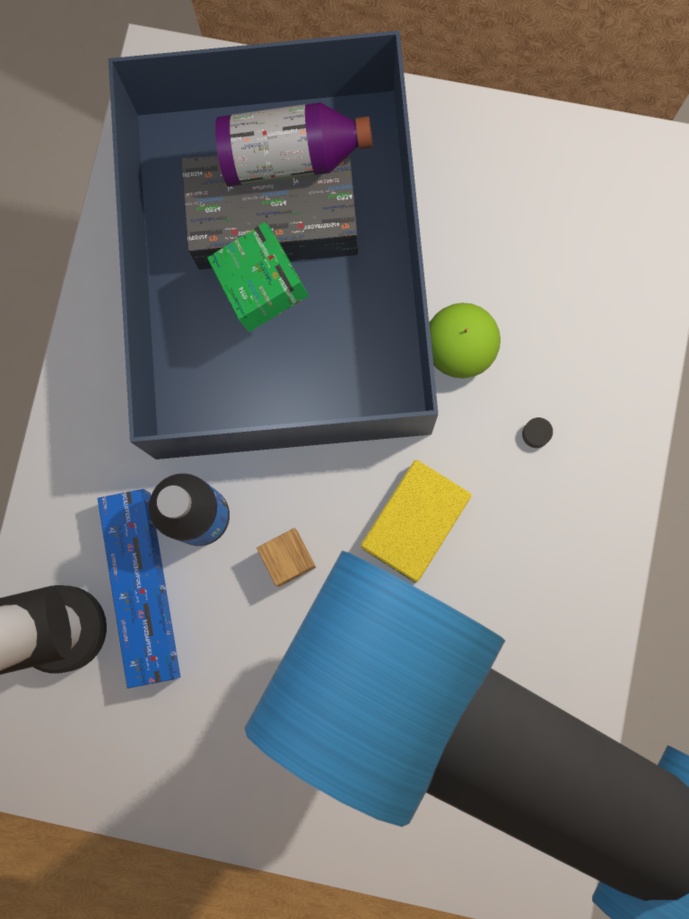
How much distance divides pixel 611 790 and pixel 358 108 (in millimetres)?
831

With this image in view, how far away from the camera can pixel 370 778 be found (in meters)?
0.527

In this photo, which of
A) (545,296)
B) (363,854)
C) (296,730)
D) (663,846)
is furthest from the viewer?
(545,296)

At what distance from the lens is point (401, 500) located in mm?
1078

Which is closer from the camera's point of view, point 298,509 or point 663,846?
point 663,846

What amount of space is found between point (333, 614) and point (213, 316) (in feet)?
2.133

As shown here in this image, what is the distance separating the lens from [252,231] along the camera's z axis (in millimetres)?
1056

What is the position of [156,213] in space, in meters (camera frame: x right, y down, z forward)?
(-0.211, -0.276, 1.159)

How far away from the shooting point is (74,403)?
1.134 meters

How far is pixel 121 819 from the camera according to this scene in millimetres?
1070

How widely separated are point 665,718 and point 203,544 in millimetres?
1248

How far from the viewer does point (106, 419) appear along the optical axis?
3.709 ft

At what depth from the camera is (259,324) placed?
1044mm

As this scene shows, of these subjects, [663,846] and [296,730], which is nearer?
[296,730]

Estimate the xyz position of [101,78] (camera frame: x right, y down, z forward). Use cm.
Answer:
(-51.8, -81.3, 220.8)

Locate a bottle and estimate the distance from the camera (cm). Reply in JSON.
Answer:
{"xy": [188, 510], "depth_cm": 97.3}

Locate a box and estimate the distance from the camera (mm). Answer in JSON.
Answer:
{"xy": [283, 205], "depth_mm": 1086}

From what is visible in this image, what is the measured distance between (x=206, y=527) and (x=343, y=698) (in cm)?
49.7

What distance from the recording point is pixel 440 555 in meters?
1.099
